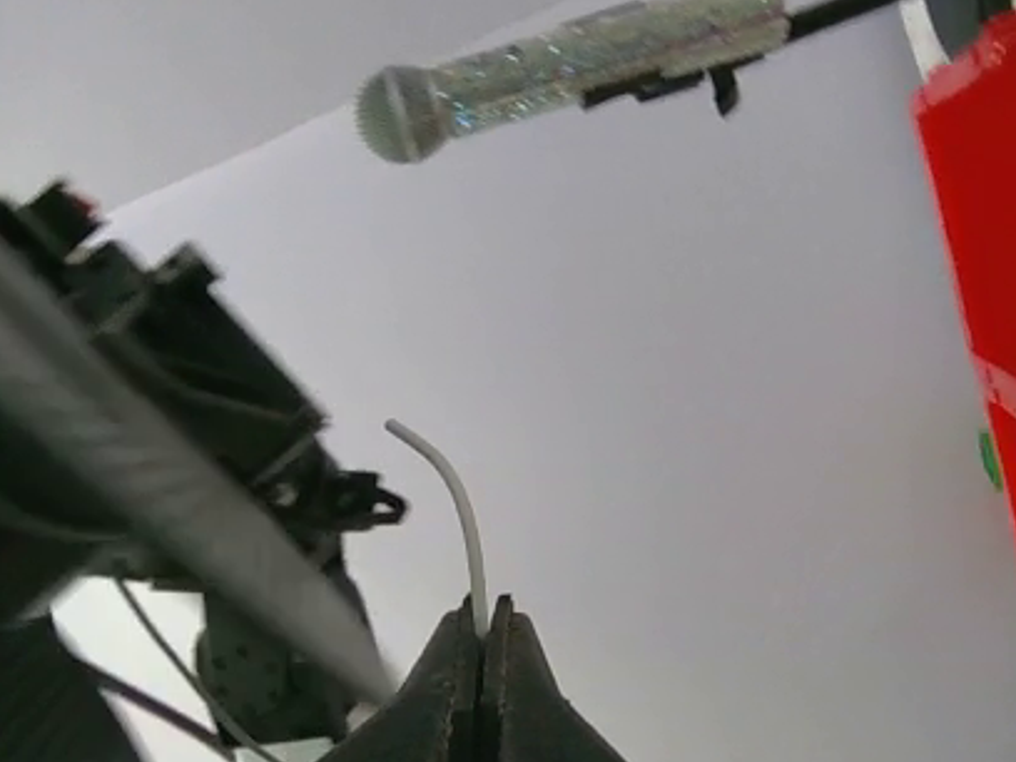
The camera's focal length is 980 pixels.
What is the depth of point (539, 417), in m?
0.84
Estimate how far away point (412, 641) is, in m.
0.88
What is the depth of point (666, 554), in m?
0.81
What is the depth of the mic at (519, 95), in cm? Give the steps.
Real size ~ 23.2 cm
Endpoints: (363, 134), (789, 30)
Size in the image = sqrt((789 - 363)**2 + (134 - 30)**2) = 439 px
Distance from the camera = focal length * real size / size in the image = 980 * 23.2 / 439 = 51.8 cm
